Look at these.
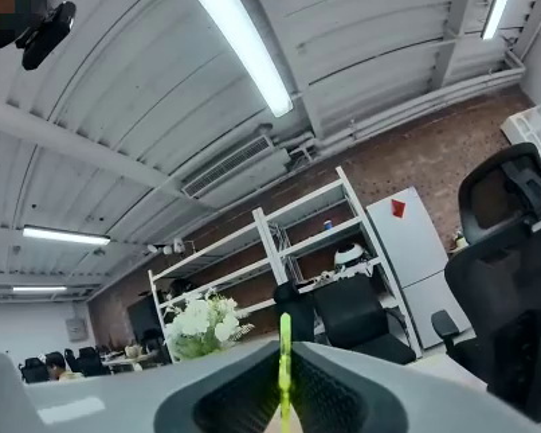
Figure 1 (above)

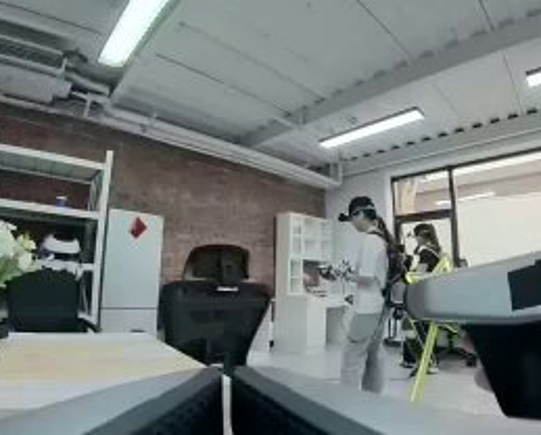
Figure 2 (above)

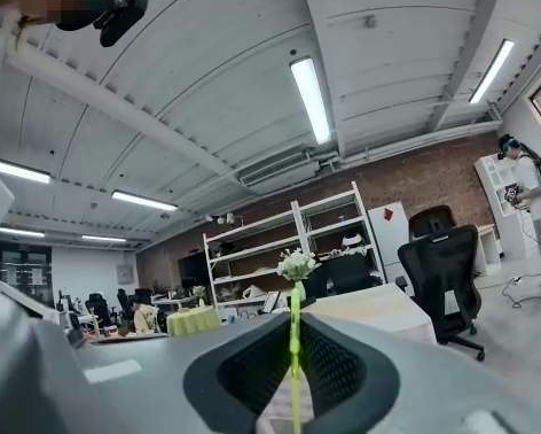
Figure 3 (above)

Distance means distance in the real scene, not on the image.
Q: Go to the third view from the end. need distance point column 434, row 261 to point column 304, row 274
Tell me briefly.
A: Looks like 1.48 m.
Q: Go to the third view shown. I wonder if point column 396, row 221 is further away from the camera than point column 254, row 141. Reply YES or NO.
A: NO
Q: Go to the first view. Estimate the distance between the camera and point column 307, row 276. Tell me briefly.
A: About 2.41 m from the camera.
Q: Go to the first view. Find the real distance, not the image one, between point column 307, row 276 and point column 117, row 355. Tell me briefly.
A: Straight line: 4.51 m.
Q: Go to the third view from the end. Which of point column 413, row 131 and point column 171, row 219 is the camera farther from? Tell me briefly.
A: Looks like point column 171, row 219.
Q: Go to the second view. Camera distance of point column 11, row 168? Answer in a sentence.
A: It's 2.27 m away.
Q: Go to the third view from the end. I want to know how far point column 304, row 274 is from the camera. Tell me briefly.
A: About 2.44 m.
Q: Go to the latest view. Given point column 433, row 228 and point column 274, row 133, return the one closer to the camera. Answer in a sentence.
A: Point column 433, row 228 is closest.
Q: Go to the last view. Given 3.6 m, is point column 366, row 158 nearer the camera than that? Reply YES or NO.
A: YES
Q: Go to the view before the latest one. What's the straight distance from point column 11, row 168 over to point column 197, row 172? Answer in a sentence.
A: That's roughly 2.10 m.
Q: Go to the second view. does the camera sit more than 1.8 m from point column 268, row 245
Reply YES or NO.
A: YES
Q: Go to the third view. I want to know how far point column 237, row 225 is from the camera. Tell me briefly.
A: 3.40 m from the camera.
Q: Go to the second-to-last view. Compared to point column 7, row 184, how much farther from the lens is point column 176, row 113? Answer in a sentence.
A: The gap is 1.33 m.
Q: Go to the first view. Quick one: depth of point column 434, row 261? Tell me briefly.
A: Around 1.47 m.
